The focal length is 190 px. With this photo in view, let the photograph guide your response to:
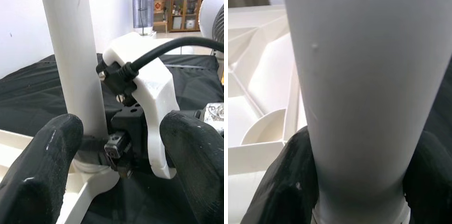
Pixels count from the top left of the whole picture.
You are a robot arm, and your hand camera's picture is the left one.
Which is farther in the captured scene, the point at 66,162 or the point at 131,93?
the point at 131,93

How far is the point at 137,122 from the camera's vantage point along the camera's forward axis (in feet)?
0.480

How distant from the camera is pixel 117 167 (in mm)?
155

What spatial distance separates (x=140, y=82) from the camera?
126 millimetres

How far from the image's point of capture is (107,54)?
0.427 feet

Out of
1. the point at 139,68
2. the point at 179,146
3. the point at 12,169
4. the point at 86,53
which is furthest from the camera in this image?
the point at 86,53

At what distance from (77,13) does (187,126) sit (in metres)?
0.118

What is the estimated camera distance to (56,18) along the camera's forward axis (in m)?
0.144

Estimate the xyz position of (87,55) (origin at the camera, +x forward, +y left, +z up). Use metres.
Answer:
(0.158, 0.020, 0.047)

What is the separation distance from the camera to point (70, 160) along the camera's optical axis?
88mm

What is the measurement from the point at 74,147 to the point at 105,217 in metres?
0.126

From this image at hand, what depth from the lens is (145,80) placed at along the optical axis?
0.417ft

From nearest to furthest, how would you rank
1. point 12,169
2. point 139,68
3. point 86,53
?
point 12,169 < point 139,68 < point 86,53

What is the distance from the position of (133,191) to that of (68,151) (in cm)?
15.0

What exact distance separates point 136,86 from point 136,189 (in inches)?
5.17

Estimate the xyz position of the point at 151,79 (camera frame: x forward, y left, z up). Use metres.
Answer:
(0.130, -0.026, 0.022)

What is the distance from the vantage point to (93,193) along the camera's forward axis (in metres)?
0.199

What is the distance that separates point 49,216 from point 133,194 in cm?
15.8

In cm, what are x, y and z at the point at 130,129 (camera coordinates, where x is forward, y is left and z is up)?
(15.2, -1.4, -1.4)

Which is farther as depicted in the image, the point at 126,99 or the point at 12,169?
the point at 126,99

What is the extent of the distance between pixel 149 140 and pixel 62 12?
11.5 cm

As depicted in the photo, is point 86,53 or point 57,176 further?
point 86,53

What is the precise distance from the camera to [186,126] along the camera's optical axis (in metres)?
0.079
